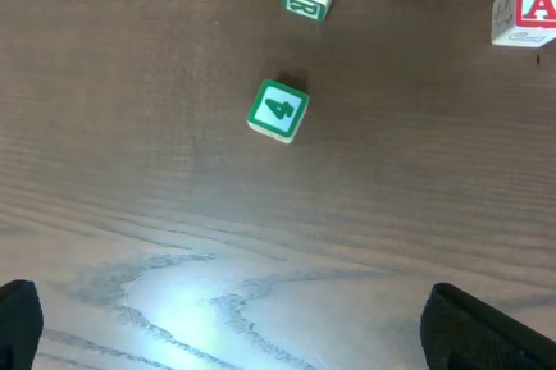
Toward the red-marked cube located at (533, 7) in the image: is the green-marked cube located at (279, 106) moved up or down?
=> Up.
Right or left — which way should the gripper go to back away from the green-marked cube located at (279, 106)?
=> Left.
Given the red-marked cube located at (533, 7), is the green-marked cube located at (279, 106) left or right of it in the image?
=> Left.
